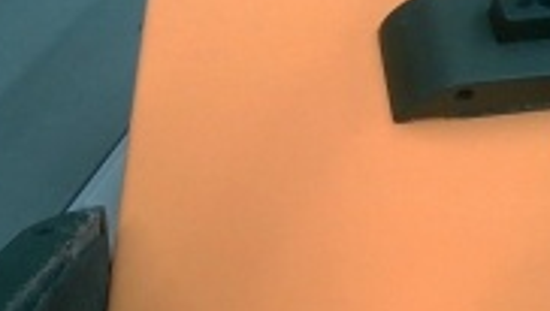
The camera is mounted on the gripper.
the point at (167, 101) observed depth: 10.9 cm
the point at (406, 158) camera distance: 9.6 cm
nearer of the point at (137, 13) and the point at (197, 203): the point at (197, 203)
camera depth of the point at (306, 249): 9.2 cm
camera depth of the point at (488, 89): 9.1 cm
the point at (367, 194) z-depth: 9.5 cm
